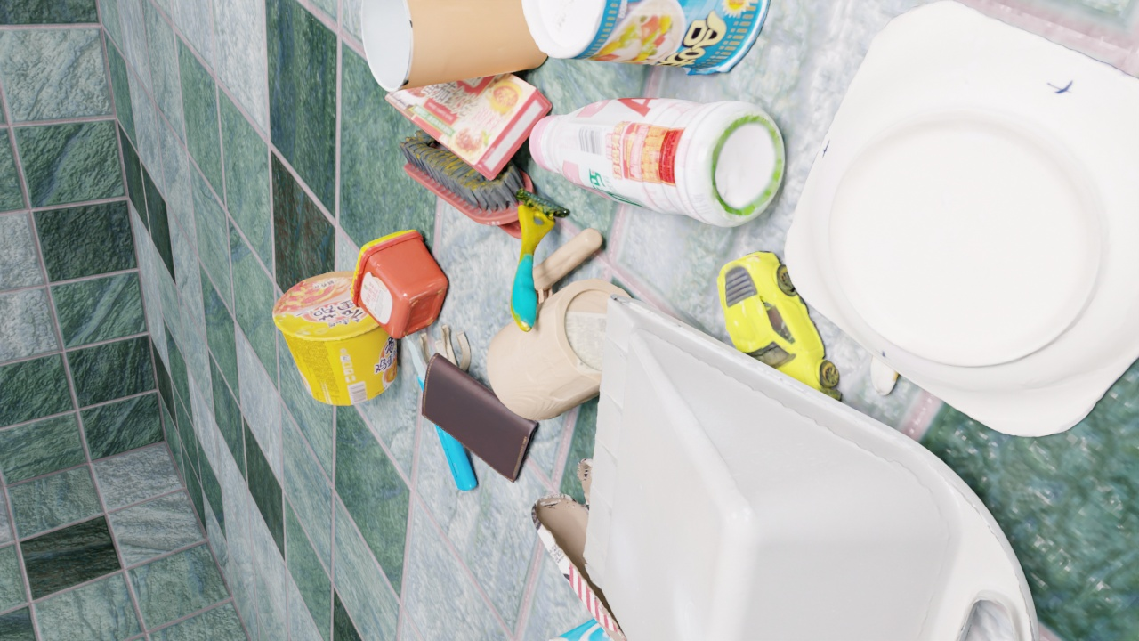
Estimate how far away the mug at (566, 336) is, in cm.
61.5
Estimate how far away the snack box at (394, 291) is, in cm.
84.0
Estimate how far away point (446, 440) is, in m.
0.843
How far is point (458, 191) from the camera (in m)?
0.657
